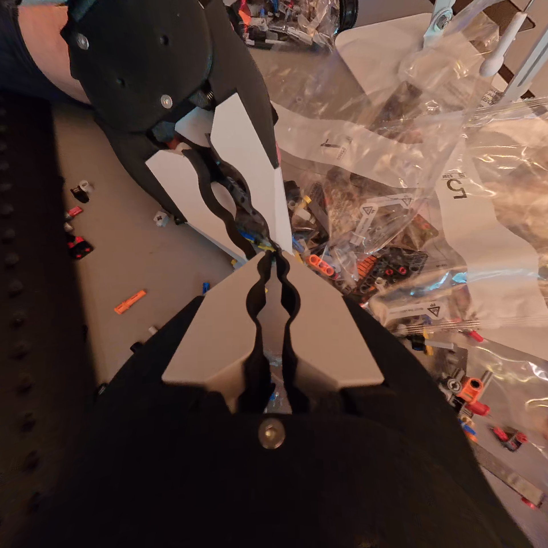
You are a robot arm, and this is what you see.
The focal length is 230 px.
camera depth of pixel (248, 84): 11cm
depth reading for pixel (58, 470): 13cm
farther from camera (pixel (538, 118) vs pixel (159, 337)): pixel (538, 118)
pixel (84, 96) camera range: 19cm
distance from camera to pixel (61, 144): 23cm
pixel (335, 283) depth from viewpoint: 19cm
